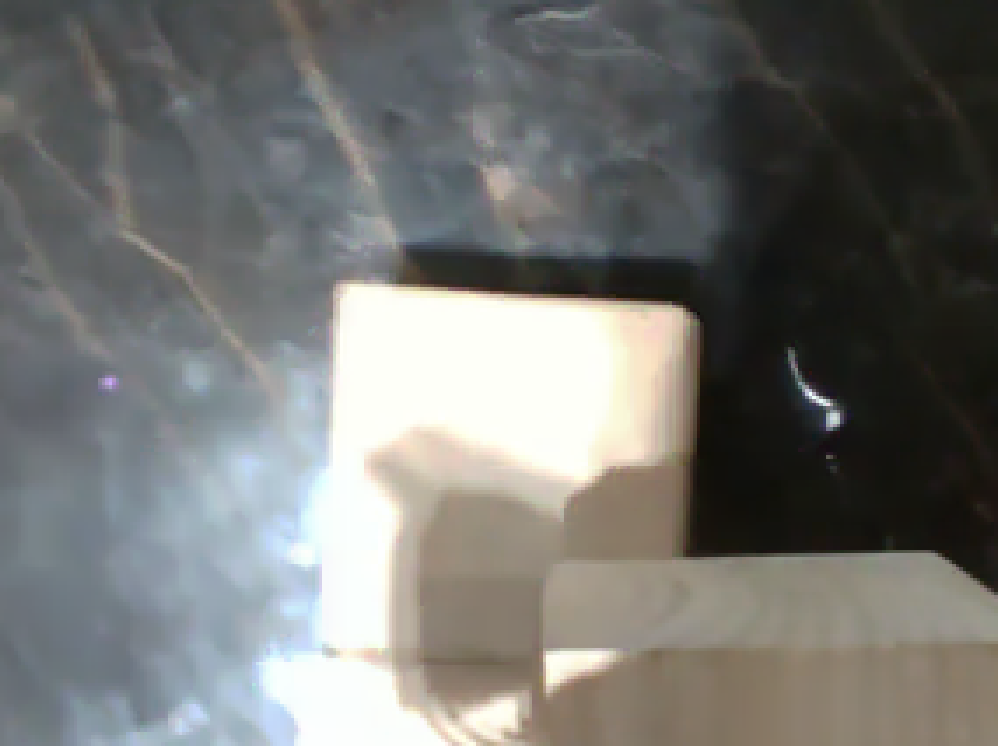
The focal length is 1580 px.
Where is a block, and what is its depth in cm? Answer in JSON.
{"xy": [513, 401], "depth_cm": 26.2}
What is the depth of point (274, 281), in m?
0.320
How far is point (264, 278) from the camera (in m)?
0.320
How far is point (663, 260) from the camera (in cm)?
31.7
